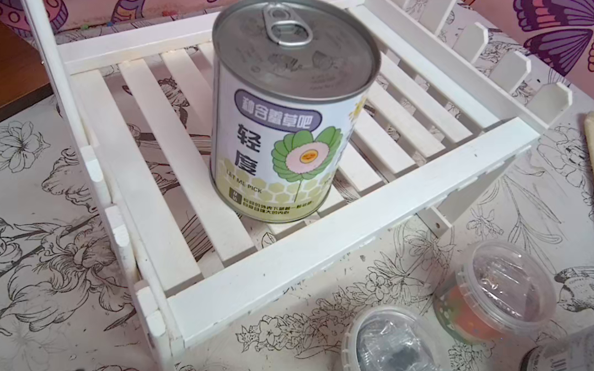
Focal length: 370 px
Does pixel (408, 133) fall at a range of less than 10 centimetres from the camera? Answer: No
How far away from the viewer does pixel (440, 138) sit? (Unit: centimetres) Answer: 27.8 centimetres.
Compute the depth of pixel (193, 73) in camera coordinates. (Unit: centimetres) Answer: Roughly 26.1 centimetres from the viewpoint.
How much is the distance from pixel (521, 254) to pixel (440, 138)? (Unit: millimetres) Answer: Straight line: 119 millimetres.
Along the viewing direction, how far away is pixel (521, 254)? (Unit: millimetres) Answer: Pixel (521, 254) sits about 314 millimetres away.
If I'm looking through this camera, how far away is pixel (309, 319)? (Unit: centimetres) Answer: Depth: 31.3 centimetres.
